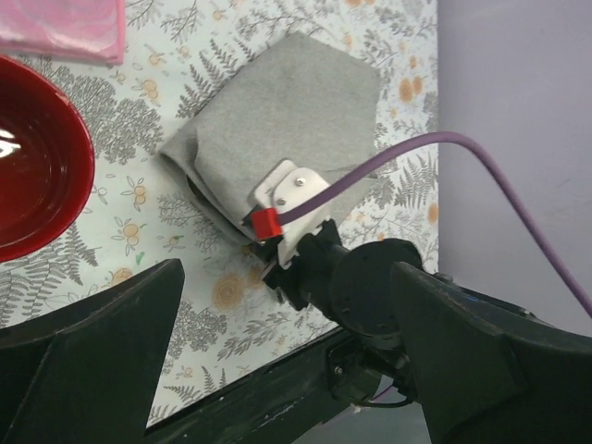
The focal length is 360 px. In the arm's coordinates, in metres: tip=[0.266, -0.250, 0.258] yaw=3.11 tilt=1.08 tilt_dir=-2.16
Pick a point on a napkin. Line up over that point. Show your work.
Napkin: pixel (296, 102)
Where the gripper would land: (104, 240)
Offset right in the image ≈ 0.217 m
Offset up in the image ≈ 0.161 m
Image right, in the arm's axes = (cos(yaw), sin(yaw)) = (cos(3.11), sin(3.11)) = (-1.000, 0.032)
Image up, in the arm's axes = (-sin(yaw), cos(yaw)) = (-0.032, -1.000)
Move = offset right * image right + offset up * image up = 0.217 * (-1.000, 0.032) + 0.161 * (-0.032, -1.000) = (-0.222, -0.154) m
Goal = tip + move = (0.266, -0.250) + (-0.222, -0.154) = (0.044, -0.404) m
Length of the move = sqrt((-0.222)^2 + (-0.154)^2) = 0.270 m
Lined up already (within 0.02 m)? 0.270 >= 0.02, so no
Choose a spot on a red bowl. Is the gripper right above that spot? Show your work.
Red bowl: pixel (27, 157)
Where the gripper would land: (104, 240)
Offset right in the image ≈ -0.057 m
Offset up in the image ≈ 0.063 m
Image right, in the arm's axes = (cos(yaw), sin(yaw)) = (cos(3.11), sin(3.11)) = (-1.000, 0.032)
Image up, in the arm's axes = (-sin(yaw), cos(yaw)) = (-0.032, -1.000)
Move = offset right * image right + offset up * image up = -0.057 * (-1.000, 0.032) + 0.063 * (-0.032, -1.000) = (0.055, -0.065) m
Goal = tip + move = (0.266, -0.250) + (0.055, -0.065) = (0.321, -0.315) m
Length of the move = sqrt(0.055^2 + (-0.065)^2) = 0.085 m
Lined up (within 0.02 m)? 0.085 >= 0.02, so no
